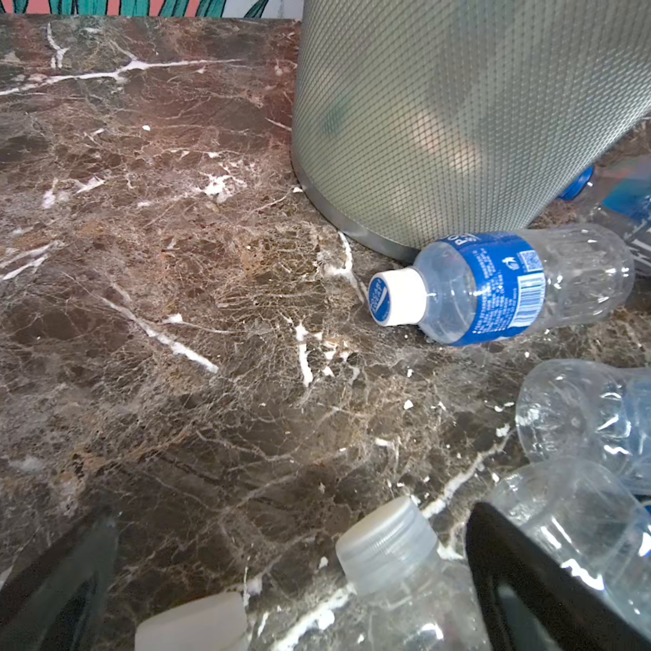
Operator: What 3D move in camera directions (left/right, up/down, forward/back) takes the pale ribbed bottle cap at (391, 541) to the position of the Pocari bottle at (496, 286)? Use m.
Robot: right by 0.073, up by 0.097, forward by 0.057
Operator: Which way — left or right — should the gripper slide to avoid the white-capped bottle at (441, 613)?
Robot: left
Operator: The Pocari bottle at (496, 286) doesn't move. Which direction in the frame, up or down, does the white-capped bottle at (441, 613) have to travel to reach it?
Robot: up
